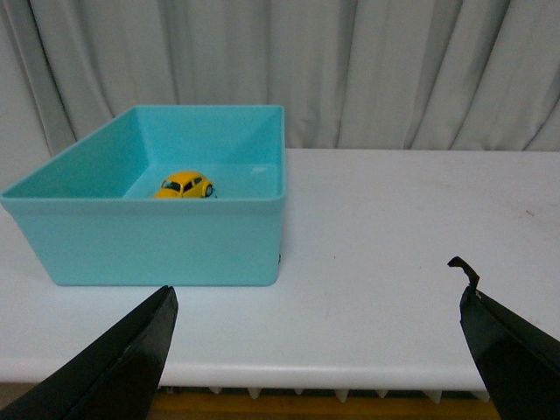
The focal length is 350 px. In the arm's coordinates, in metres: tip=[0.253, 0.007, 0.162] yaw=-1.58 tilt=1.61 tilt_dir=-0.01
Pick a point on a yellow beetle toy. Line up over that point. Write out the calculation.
Yellow beetle toy: pixel (185, 184)
Going straight down, the gripper lands: below the picture
Offset right in the picture: about -0.137 m
Offset up in the picture: about 0.373 m
Picture right, in the arm's axes = (cos(yaw), sin(yaw)) = (cos(-1.58), sin(-1.58)) = (-0.009, -1.000)
Picture up, in the arm's axes = (-sin(yaw), cos(yaw)) = (1.000, -0.009)
Move = offset right * picture right + offset up * picture up = -0.137 * (-0.009, -1.000) + 0.373 * (1.000, -0.009) = (0.374, 0.134) m
Target = tip + move = (0.253, 0.007) + (0.374, 0.134) = (0.627, 0.141) m
Length of the move = sqrt(0.374^2 + 0.134^2) = 0.397 m
Lined up already (within 0.02 m)? 0.397 >= 0.02, so no
